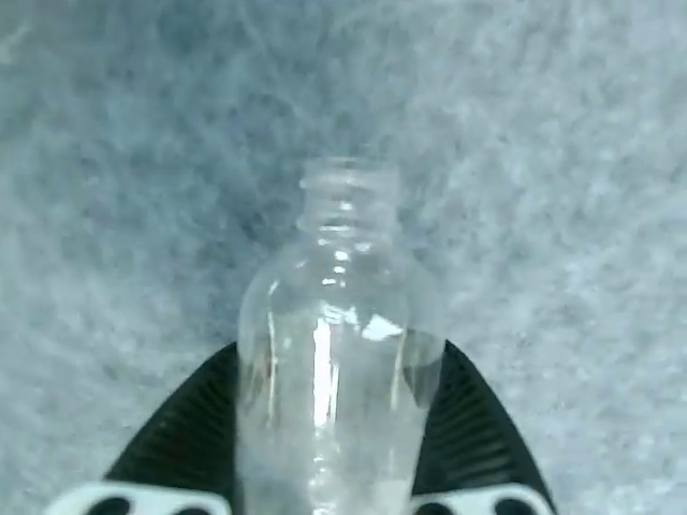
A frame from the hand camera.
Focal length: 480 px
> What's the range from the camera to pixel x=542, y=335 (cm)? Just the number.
12.1
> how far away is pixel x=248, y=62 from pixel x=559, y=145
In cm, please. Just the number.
6.7
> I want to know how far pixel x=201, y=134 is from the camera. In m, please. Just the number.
0.102
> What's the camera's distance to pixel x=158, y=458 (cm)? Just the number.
8.0
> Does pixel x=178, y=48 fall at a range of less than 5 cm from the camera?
nope
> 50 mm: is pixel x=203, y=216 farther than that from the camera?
yep
